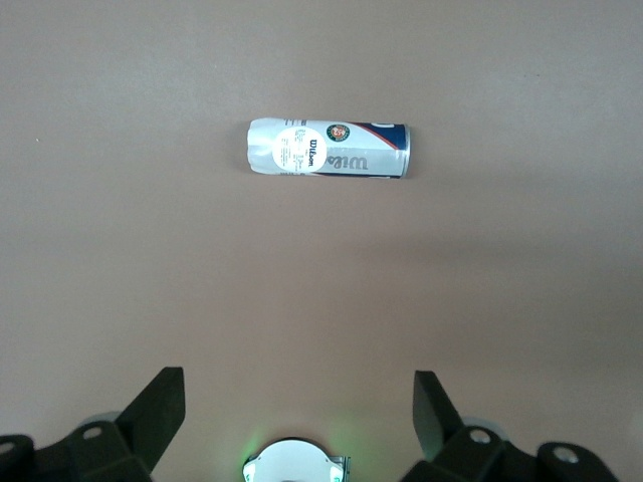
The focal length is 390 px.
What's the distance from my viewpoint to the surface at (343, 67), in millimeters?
The depth is 545 mm.
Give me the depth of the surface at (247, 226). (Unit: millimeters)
The camera is 612 mm from the surface at (247, 226).
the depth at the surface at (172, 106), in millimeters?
Roughly 560 mm from the viewpoint.
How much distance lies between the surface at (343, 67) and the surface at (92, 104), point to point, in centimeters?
I get 36.4 cm.
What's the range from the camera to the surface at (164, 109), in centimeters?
It's roughly 56.1 cm from the lens.
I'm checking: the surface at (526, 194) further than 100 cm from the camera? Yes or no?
no
